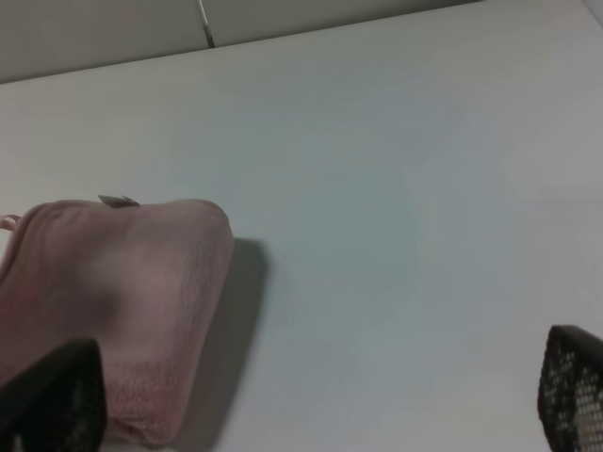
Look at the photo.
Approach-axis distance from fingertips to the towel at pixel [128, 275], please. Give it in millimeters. 249
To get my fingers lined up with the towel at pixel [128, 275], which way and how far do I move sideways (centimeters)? 12.0 to the left
